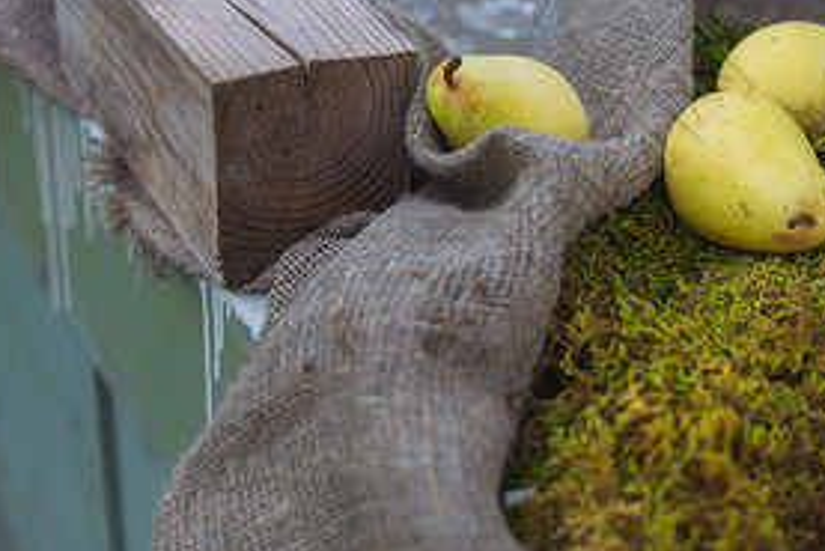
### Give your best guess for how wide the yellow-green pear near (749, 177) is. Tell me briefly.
Roughly 66 millimeters.

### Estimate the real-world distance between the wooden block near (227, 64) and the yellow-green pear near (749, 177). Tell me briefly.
244 millimeters or so.

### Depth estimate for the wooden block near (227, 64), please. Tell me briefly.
Depth: 945 millimeters.

